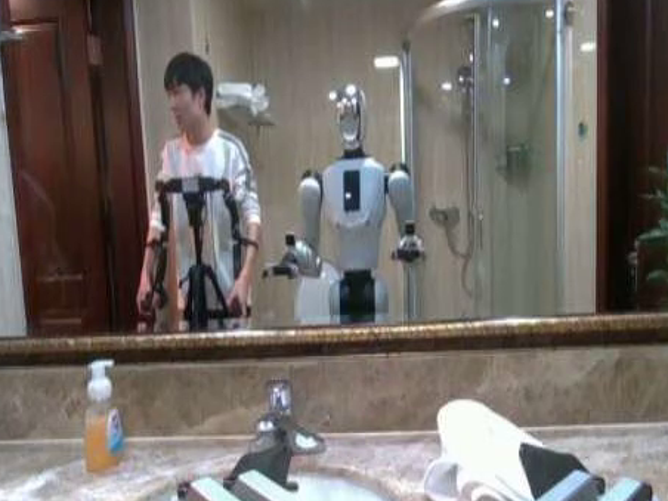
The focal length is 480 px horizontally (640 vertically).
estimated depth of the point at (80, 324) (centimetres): 250
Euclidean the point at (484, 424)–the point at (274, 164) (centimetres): 289
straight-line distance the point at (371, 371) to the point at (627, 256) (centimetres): 151
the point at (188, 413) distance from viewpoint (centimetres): 106
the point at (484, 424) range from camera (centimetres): 75
